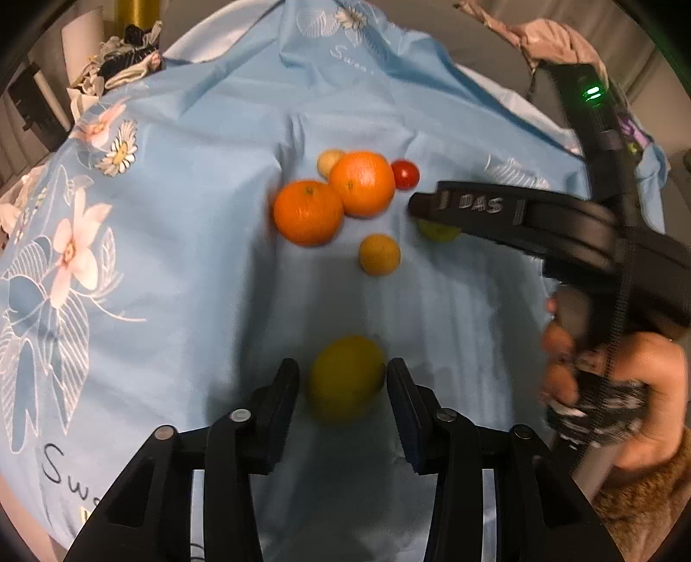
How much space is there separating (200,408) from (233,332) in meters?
0.048

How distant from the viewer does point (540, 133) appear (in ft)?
1.207

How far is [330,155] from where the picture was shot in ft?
0.586

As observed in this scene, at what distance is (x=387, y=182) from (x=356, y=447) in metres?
0.158

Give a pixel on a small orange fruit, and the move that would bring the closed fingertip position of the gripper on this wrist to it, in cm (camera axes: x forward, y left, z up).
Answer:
[379,254], offset (2.2, -2.1, 5.9)

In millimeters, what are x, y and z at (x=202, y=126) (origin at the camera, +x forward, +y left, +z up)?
(175, 125, 150)

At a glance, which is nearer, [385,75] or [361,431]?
[361,431]

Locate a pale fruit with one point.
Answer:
[328, 161]

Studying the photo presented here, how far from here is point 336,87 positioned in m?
0.245

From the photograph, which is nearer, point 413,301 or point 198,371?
point 198,371

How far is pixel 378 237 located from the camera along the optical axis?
156mm

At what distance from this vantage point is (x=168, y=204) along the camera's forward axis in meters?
0.152

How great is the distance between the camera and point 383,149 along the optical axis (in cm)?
20.1

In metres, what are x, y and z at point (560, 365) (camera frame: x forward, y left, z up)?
(0.088, -0.099, -0.032)

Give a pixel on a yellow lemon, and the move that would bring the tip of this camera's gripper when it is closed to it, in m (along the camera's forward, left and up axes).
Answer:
[347, 378], offset (-0.024, -0.002, 0.001)

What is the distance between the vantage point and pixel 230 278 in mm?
119

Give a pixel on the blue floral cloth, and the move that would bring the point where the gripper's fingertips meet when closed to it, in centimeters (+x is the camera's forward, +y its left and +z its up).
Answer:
(172,259), offset (0.9, 10.6, 5.8)

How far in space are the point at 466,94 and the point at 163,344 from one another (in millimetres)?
580

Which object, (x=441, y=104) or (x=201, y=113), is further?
(x=441, y=104)

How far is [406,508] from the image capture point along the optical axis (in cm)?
11.1

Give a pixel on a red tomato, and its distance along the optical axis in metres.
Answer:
(406, 174), 0.191 metres

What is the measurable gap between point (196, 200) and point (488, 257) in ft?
0.749
